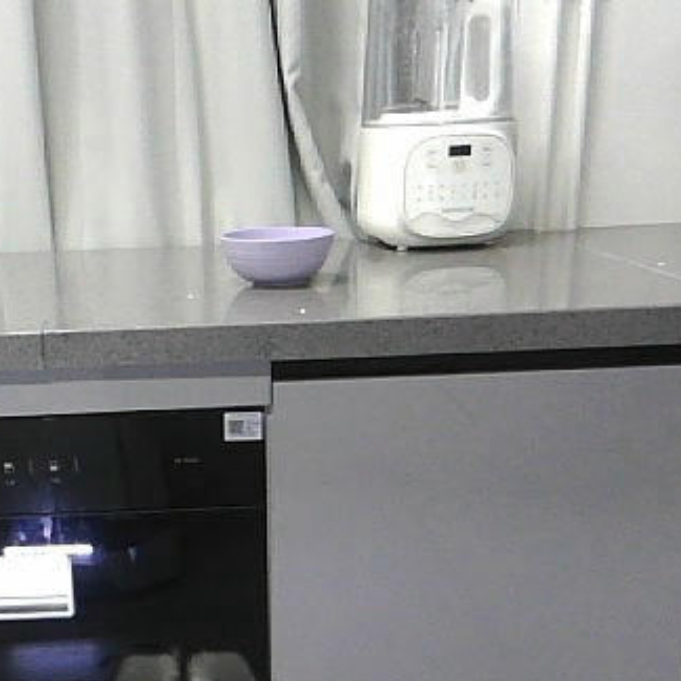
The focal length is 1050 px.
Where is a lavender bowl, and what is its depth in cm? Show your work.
Location: (274, 257)
Edge pixels: (225, 255), (326, 255)
Span in the image = 326 - 225 = 101 px
Actual span: about 11.5 cm
Distance from the camera = focal length * actual span / span in the image = 1050 * 11.5 / 101 = 119.6 cm
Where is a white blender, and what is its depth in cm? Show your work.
Location: (436, 125)
Edge pixels: (362, 125), (513, 125)
Span in the image = 513 - 362 = 151 px
Actual span: about 20.1 cm
Distance from the camera = focal length * actual span / span in the image = 1050 * 20.1 / 151 = 139.8 cm
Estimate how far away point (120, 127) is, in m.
1.60
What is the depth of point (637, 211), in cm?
163.8
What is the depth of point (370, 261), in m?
1.40
